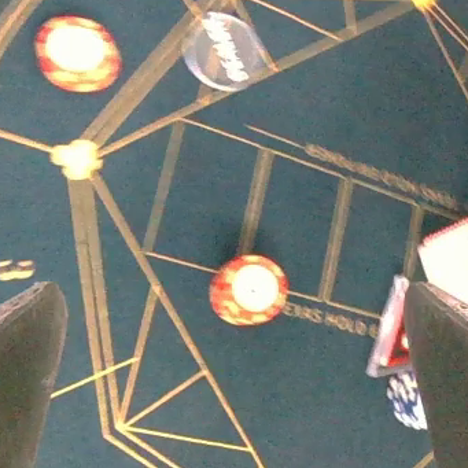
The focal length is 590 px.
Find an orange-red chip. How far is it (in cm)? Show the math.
Pixel: (78, 58)
Edges: (36, 54), (120, 54)
Apparent size = 120 - 36 = 84 px
Physical size ≈ 4.9 cm
Depth = focal length × physical size / apparent size = 590 × 4.9 / 84 = 34.4 cm
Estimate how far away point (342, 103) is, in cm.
42.1
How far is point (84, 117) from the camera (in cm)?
35.3
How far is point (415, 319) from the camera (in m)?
0.143
